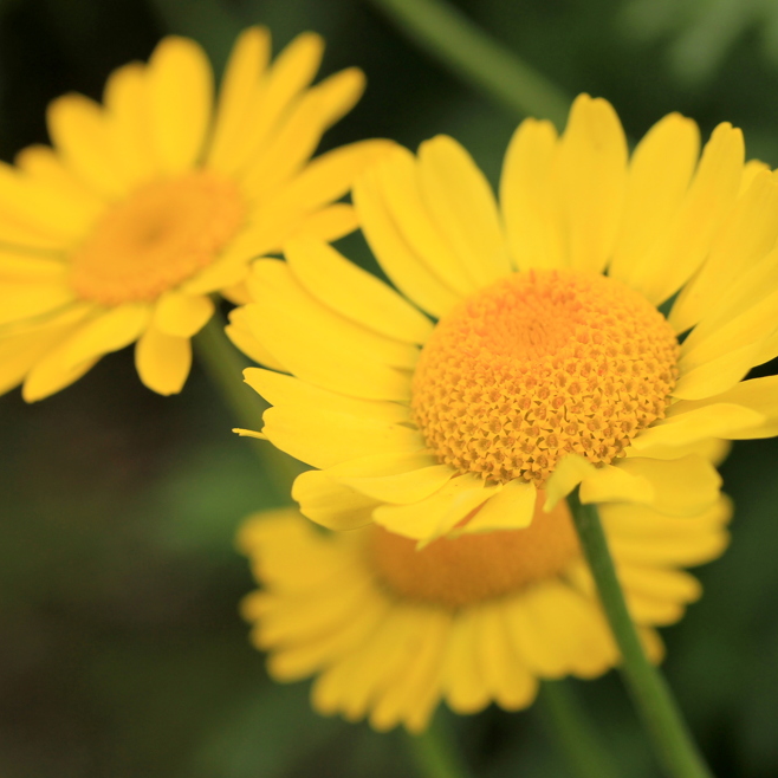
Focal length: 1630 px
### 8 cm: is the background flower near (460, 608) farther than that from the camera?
Yes

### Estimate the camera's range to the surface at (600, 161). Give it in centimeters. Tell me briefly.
10.8 cm or so.

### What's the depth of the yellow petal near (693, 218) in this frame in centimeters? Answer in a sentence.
That's 10.5 cm.

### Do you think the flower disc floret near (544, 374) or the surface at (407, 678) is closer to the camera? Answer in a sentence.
The flower disc floret near (544, 374) is nearer.

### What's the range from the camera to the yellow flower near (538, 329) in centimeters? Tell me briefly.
Close to 10.5 cm.

